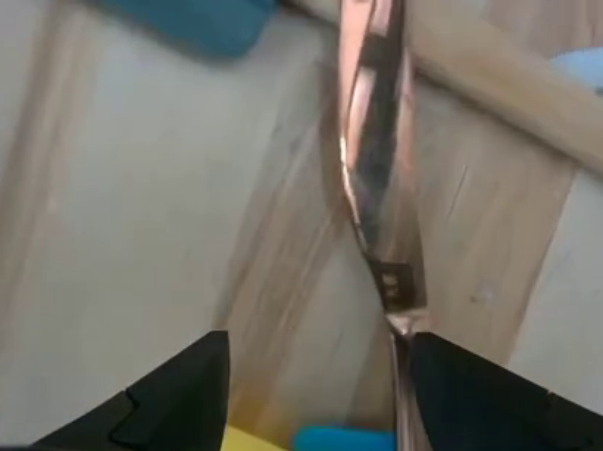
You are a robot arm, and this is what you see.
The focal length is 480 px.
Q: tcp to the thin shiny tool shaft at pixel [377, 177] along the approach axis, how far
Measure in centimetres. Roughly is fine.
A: 3 centimetres
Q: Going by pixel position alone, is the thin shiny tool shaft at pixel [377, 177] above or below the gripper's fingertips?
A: Above
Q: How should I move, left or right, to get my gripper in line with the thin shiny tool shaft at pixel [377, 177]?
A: Right
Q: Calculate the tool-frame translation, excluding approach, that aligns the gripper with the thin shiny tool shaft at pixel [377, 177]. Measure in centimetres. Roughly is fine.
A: 1 centimetre to the right, then 4 centimetres up
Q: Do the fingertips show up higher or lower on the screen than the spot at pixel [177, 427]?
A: Higher
